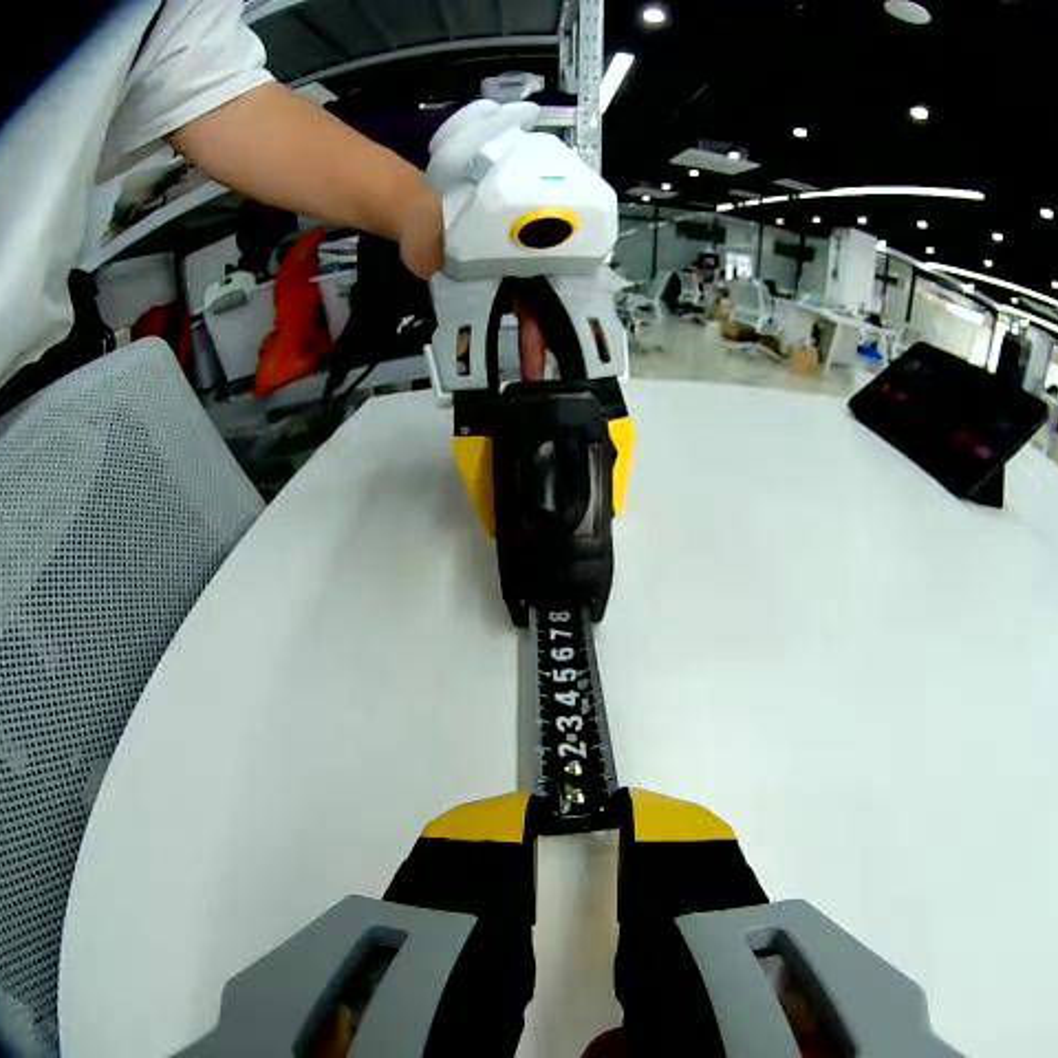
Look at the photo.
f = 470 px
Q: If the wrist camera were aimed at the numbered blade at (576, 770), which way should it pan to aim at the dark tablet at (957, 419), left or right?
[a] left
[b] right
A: b
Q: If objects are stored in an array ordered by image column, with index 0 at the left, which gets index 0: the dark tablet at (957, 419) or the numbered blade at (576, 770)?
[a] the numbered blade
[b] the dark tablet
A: a
